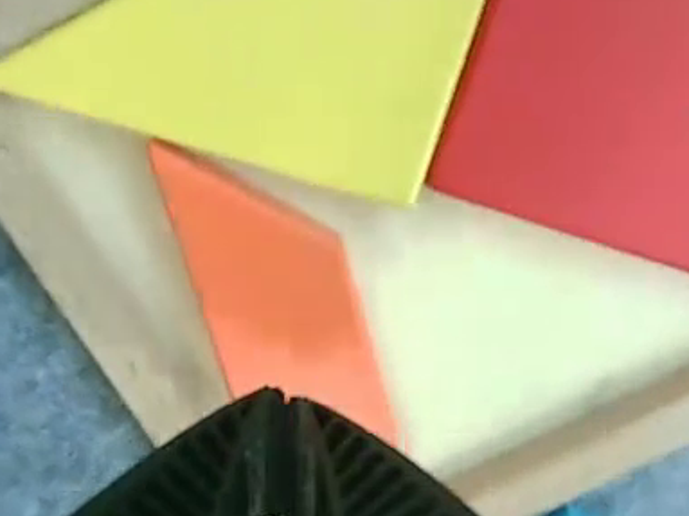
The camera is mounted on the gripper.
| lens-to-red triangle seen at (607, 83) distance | 0.123 metres. |
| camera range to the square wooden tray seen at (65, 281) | 0.126 metres. |
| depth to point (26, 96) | 0.117 metres. |
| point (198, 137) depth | 0.120 metres. |
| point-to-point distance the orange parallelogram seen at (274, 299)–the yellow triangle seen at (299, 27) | 0.043 metres. |
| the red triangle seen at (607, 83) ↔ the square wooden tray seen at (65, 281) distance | 0.088 metres. |
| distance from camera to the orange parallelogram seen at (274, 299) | 0.131 metres. |
